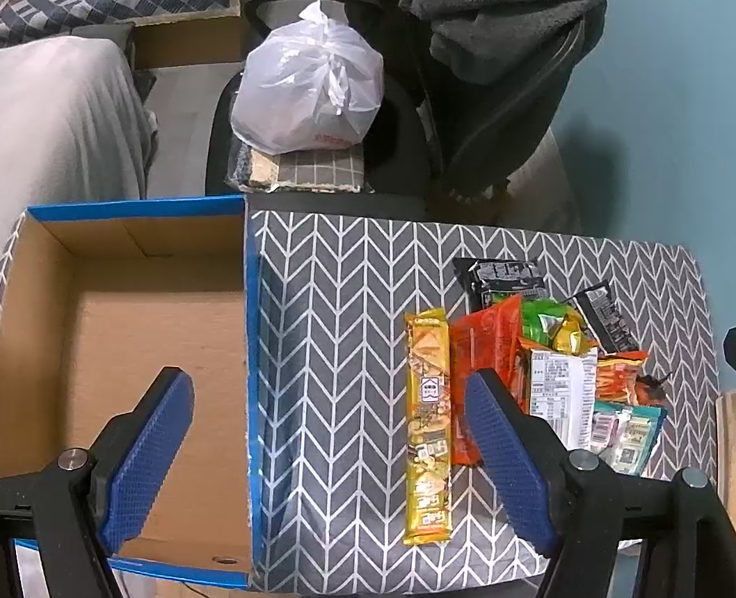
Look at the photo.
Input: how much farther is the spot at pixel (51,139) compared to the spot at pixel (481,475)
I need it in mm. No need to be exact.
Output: 340mm
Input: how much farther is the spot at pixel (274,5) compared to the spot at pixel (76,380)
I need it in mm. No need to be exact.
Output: 388mm
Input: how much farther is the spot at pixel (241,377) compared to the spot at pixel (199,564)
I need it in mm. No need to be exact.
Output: 125mm
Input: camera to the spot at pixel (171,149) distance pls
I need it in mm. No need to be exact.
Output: 1263mm
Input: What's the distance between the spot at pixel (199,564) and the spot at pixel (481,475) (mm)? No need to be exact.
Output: 272mm
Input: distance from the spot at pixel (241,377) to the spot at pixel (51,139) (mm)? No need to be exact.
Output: 820mm
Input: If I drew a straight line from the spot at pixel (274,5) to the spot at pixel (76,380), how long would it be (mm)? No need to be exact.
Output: 829mm
